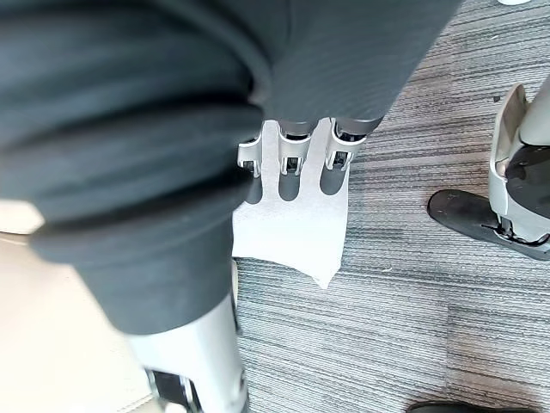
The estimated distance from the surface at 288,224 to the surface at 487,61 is 45 cm.
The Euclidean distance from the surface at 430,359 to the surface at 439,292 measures 11 cm.
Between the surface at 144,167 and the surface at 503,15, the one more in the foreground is the surface at 144,167.
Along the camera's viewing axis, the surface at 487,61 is 44 cm out.
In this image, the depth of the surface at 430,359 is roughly 44 cm.
